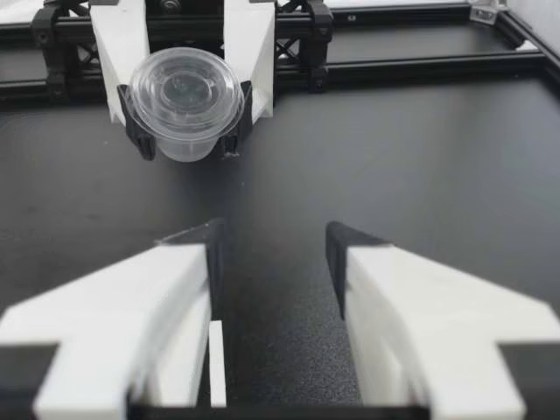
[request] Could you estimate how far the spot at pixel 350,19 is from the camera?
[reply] Roughly 64.8 cm.
